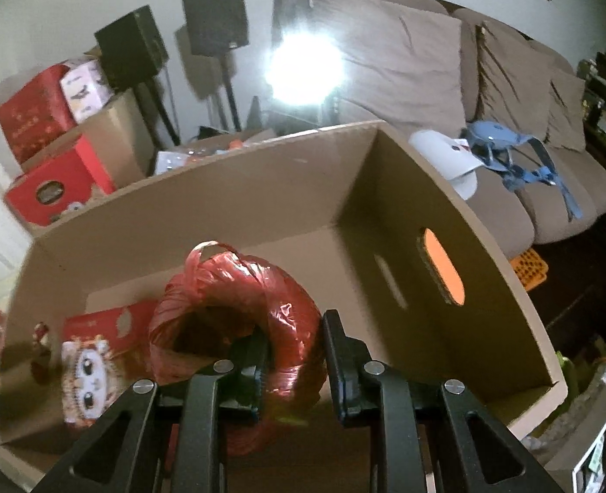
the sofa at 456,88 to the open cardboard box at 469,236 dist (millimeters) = 820
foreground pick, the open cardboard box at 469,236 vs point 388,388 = point 388,388
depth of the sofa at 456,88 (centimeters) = 64
